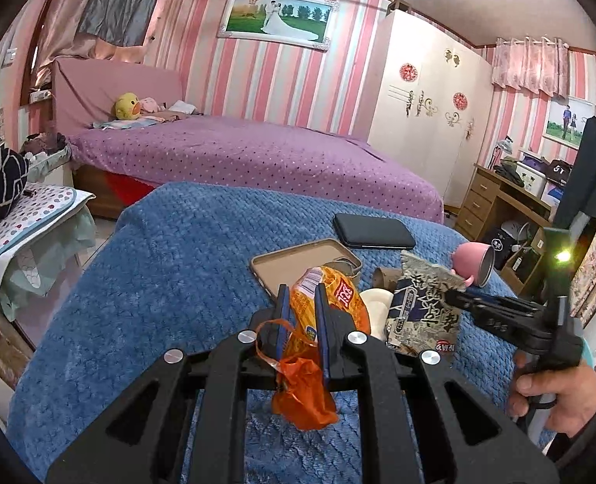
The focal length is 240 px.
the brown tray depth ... 313 mm
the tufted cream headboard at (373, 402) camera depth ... Not in the image
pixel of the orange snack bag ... (336, 296)
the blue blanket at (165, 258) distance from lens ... 256 mm
